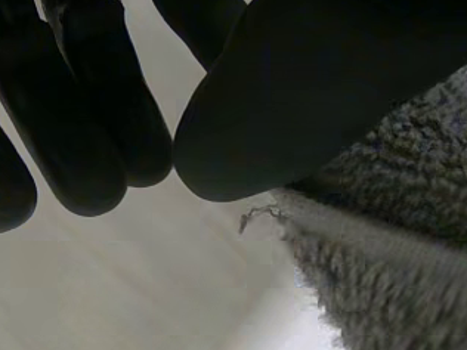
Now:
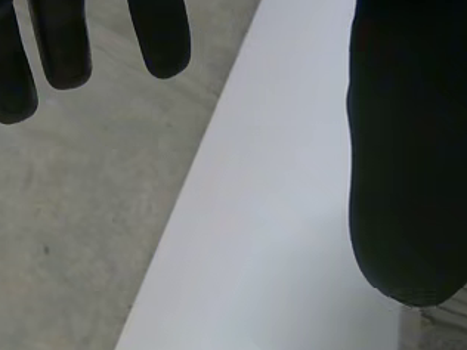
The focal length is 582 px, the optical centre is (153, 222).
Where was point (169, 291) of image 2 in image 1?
out of view
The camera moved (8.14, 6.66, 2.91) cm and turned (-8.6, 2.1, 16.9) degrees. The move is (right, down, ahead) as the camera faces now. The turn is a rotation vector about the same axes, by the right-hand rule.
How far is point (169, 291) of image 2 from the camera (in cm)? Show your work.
In image 1: out of view, so can't triangulate
Depth by eye ≈ 50.8 cm
